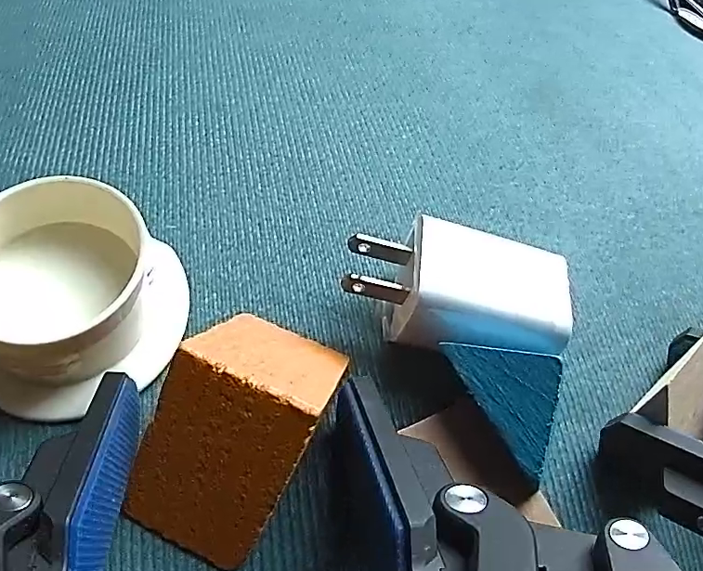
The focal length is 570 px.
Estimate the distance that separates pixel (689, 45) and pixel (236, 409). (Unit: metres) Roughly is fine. 0.38 m.
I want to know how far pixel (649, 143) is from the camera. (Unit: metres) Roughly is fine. 0.23 m.
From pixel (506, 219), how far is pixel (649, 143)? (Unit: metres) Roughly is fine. 0.11 m.
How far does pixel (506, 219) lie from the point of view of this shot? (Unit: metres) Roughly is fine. 0.18 m.
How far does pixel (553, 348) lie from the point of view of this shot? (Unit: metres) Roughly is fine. 0.13 m.
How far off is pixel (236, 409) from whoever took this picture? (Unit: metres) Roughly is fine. 0.10 m.
